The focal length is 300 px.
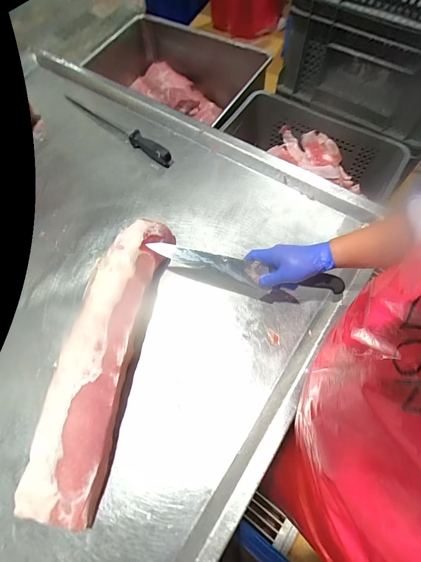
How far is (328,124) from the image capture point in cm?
94.8

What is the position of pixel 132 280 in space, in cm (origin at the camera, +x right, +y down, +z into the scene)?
(-14.1, -0.1, 54.2)

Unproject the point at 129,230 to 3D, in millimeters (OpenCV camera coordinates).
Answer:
(-163, -102, 606)

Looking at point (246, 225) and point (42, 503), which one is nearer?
point (42, 503)

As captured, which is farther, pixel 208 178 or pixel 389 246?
pixel 208 178

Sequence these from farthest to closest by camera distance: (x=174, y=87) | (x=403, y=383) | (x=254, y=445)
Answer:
(x=174, y=87), (x=254, y=445), (x=403, y=383)

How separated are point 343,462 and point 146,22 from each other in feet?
5.280

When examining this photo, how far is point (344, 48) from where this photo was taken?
781 mm

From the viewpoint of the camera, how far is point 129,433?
1.753ft

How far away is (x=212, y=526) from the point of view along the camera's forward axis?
45.3 centimetres

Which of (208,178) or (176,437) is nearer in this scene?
(176,437)

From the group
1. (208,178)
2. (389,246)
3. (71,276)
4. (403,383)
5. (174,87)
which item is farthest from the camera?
(174,87)

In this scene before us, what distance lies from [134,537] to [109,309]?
1.175 feet

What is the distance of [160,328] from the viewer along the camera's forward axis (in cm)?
62.5

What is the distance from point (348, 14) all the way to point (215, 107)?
2.188 ft

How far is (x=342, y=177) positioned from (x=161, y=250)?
76.8cm

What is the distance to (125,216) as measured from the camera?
69.4cm

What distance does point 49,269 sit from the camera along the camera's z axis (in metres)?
0.654

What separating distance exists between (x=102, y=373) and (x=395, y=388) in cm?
42.3

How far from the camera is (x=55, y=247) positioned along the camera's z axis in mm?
676

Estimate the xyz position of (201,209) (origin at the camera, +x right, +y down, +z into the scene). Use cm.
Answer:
(-2.2, -16.6, 69.4)

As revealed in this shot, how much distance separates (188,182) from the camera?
0.719 metres

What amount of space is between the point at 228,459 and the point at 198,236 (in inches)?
17.11
